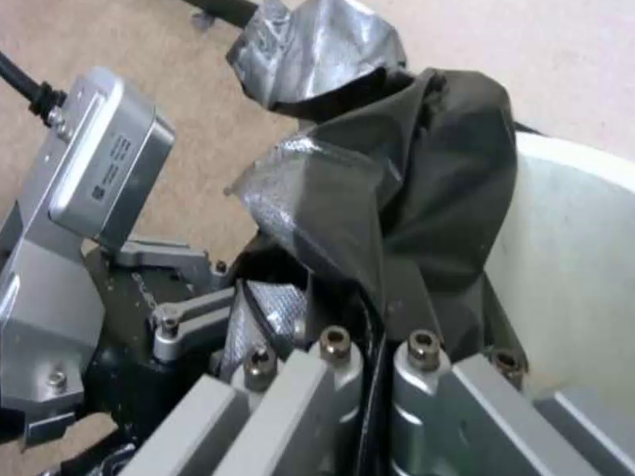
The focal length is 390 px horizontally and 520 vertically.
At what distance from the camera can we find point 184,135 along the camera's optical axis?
685 mm

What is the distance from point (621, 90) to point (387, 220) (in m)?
0.408

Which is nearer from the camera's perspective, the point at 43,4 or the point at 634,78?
the point at 634,78

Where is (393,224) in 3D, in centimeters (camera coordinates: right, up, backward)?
(2.8, 0.4, -13.9)

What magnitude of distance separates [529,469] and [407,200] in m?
0.085

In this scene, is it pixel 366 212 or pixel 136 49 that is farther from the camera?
pixel 136 49

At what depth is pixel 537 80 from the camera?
0.448 meters

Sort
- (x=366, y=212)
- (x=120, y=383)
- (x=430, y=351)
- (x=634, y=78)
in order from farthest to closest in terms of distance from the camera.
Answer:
(x=634, y=78), (x=120, y=383), (x=366, y=212), (x=430, y=351)

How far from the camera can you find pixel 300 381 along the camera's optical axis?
83mm

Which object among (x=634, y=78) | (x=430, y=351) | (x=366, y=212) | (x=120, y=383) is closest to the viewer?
(x=430, y=351)

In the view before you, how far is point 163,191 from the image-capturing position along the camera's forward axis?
2.076 feet

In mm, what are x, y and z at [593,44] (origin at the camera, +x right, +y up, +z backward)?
(288, 151, -386)

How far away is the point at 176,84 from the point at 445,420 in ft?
2.532

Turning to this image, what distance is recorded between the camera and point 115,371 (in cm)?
17.6

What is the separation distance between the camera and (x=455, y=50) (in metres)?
0.500

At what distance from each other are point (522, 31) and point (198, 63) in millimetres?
587

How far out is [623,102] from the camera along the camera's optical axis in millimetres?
398

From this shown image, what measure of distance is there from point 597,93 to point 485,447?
0.459m

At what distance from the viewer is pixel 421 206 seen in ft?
0.458

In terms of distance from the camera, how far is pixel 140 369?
17.6 centimetres

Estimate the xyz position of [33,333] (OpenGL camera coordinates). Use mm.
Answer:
(-115, -29, -160)

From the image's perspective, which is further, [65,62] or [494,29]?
[65,62]

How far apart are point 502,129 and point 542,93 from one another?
384 mm
